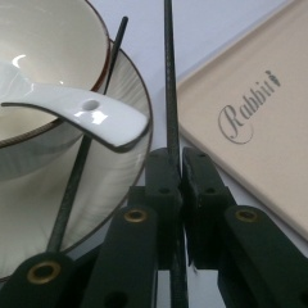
Operator: Along the viewing direction, how far away is the white ceramic spoon at x=36, y=97?
Options: 39.5 cm | 20.4 cm | 10.6 cm | 5.5 cm
Robot: 10.6 cm
Operator: Along the viewing direction, how far away is point x=224, y=62?
Options: 25.2 cm | 12.0 cm
Robot: 25.2 cm
Operator: Along the viewing direction, how far away is point x=62, y=152?
Options: 12.4 cm | 19.0 cm
Robot: 12.4 cm
Operator: Along the viewing direction, how far away is point x=268, y=20?
Options: 48.7 cm | 18.2 cm | 29.8 cm
Robot: 29.8 cm
